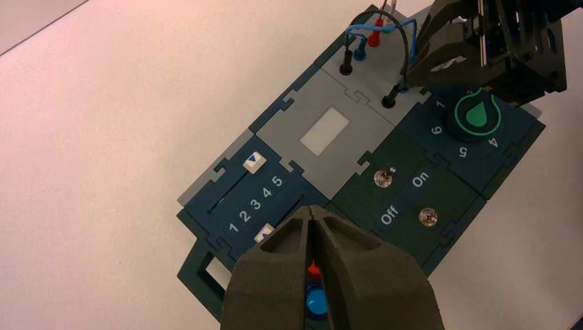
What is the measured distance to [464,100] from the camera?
0.915 ft

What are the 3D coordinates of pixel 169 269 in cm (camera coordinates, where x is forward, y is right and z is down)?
(35.7, -14.6, 12.2)

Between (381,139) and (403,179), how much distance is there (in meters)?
0.04

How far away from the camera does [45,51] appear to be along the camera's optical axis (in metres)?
0.44

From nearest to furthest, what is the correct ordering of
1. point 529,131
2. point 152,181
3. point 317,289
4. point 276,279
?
point 276,279 < point 317,289 < point 529,131 < point 152,181

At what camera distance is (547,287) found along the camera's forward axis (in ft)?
1.09

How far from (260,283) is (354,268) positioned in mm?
25

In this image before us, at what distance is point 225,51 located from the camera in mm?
422

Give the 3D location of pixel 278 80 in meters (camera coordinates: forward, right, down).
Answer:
(0.408, -0.017, -0.120)

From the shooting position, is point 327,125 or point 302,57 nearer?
point 327,125

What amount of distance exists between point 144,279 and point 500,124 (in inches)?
16.78

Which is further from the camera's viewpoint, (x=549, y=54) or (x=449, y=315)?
(x=449, y=315)

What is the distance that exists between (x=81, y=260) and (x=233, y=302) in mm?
390

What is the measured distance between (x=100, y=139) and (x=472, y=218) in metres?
0.45

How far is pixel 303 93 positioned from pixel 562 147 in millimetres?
337

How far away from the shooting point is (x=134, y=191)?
0.38 meters

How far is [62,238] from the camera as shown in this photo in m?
0.37

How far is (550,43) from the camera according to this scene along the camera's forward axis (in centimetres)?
18.8

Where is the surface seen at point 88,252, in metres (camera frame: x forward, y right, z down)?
(0.365, -0.250, 0.106)

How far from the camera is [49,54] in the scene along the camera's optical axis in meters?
0.43

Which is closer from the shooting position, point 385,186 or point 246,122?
point 385,186

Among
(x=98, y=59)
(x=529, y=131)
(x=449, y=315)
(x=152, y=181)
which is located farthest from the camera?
(x=98, y=59)

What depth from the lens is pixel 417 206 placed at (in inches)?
10.90
